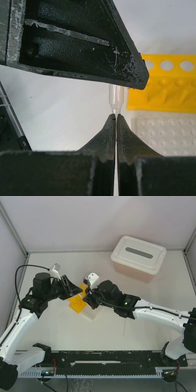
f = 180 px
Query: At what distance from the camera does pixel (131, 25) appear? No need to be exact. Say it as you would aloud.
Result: Four hundred twenty millimetres.
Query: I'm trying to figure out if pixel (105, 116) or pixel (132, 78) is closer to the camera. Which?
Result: Pixel (132, 78).
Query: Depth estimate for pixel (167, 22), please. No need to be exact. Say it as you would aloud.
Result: Three hundred ninety-eight millimetres.
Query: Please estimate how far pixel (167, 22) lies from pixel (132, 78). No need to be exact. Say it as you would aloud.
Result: Three hundred fifty-five millimetres.
